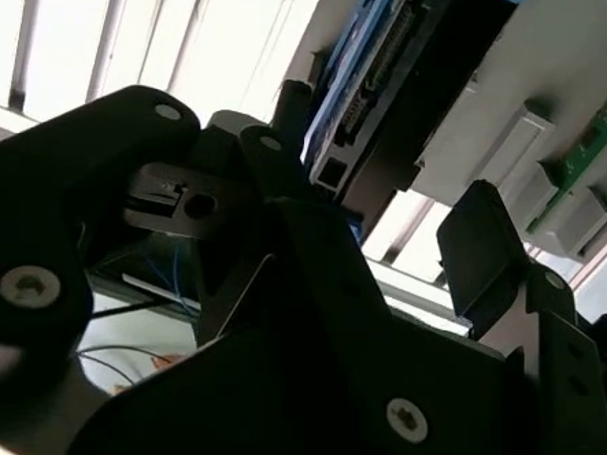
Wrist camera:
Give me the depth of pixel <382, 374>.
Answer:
Its depth is about 7 centimetres.
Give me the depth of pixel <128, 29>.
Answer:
Its depth is about 28 centimetres.
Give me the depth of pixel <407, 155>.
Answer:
Its depth is about 14 centimetres.
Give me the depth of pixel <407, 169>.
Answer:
Its depth is about 14 centimetres.
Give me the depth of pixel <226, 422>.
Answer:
Its depth is about 7 centimetres.
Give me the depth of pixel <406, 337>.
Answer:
Its depth is about 8 centimetres.
